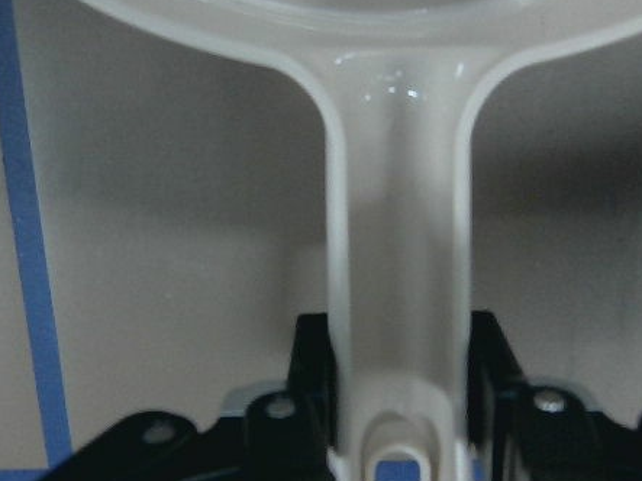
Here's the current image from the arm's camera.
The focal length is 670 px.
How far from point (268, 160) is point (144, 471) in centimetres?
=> 14.1
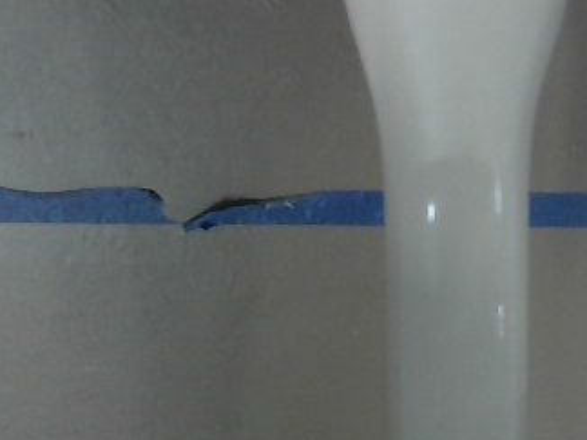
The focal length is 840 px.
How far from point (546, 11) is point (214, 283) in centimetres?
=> 12.7
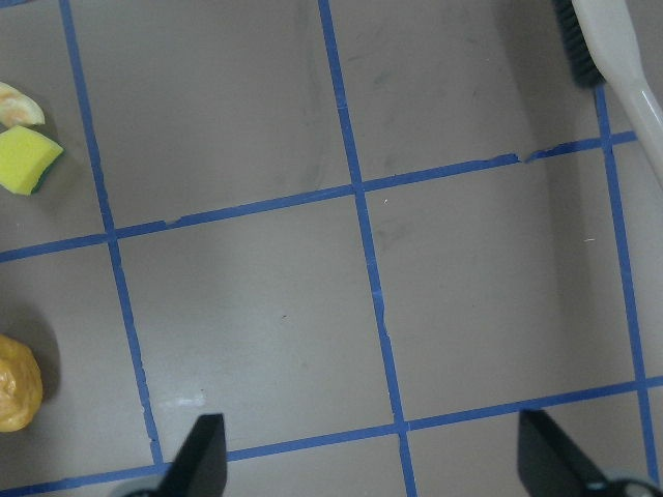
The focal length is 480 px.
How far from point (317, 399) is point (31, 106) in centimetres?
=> 38.9
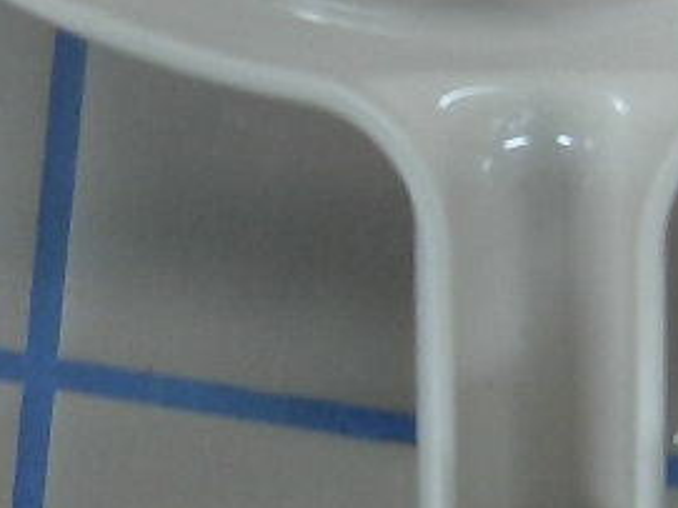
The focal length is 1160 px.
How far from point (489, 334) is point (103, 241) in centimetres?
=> 23.6
